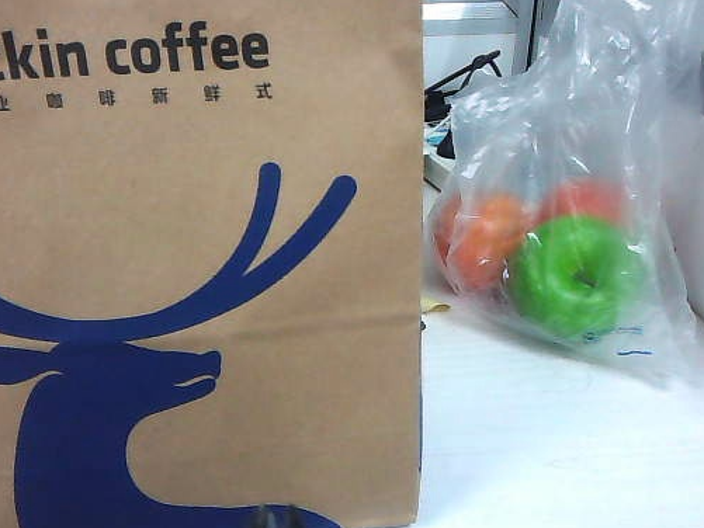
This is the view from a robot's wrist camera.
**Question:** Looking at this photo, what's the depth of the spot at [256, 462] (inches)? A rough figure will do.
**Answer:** approx. 10 inches

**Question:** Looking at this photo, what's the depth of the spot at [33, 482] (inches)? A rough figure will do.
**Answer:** approx. 10 inches

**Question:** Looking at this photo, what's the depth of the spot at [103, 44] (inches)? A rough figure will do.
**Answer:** approx. 8 inches

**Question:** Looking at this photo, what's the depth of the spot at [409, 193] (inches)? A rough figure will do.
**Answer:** approx. 9 inches

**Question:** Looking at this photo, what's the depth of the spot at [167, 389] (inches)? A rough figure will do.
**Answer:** approx. 10 inches

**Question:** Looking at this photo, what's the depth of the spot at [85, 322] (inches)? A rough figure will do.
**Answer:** approx. 9 inches

